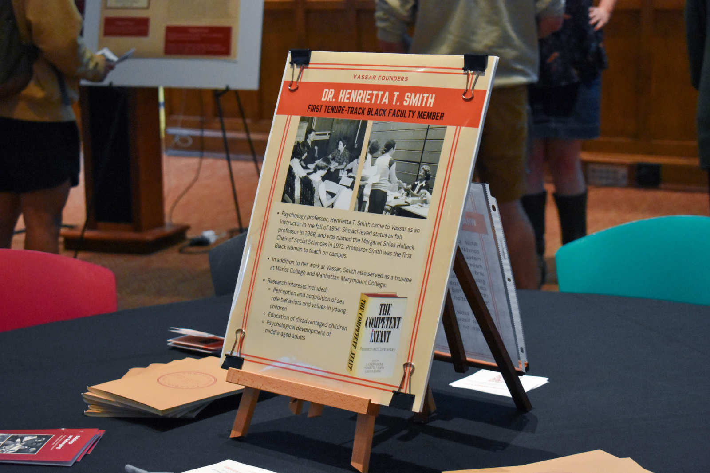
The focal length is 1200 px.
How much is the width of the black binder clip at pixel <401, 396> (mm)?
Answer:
20 mm
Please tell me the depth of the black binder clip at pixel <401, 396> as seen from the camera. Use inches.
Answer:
45.0 in
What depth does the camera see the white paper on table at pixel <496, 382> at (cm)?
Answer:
130.7 cm
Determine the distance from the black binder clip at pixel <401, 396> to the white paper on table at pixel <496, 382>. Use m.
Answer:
0.197 m
